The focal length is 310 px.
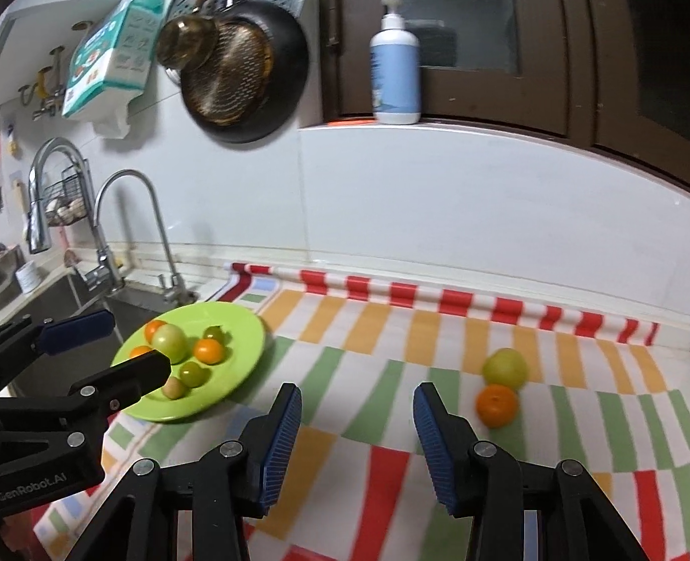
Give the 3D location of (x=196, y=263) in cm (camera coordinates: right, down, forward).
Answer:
(-29.2, -3.8, 55.6)

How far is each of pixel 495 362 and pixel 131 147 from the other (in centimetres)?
74.4

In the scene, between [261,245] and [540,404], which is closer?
[540,404]

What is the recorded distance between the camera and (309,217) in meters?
0.445

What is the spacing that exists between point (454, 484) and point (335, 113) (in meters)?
0.472

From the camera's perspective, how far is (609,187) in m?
0.268

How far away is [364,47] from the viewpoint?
0.355 m

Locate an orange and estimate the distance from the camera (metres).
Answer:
(496, 405), 0.235 metres

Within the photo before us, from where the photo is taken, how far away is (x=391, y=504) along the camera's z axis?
0.626 feet

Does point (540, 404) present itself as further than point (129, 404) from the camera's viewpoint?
Yes

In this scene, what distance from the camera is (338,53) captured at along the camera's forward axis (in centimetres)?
37.1

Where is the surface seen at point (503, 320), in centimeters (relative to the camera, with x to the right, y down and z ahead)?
(21.9, 5.1, 38.2)

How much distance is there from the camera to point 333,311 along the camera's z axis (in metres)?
0.432

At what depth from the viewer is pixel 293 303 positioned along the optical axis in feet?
1.494

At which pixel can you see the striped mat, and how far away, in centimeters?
(353, 364), 33.7 centimeters

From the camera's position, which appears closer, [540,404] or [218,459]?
[218,459]

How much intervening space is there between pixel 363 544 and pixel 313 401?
0.154m

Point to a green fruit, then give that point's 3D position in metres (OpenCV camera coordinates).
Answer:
(504, 367), at (0.156, 0.083, 0.264)

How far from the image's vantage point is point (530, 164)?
30.3 centimetres

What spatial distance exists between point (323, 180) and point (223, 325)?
24.0cm
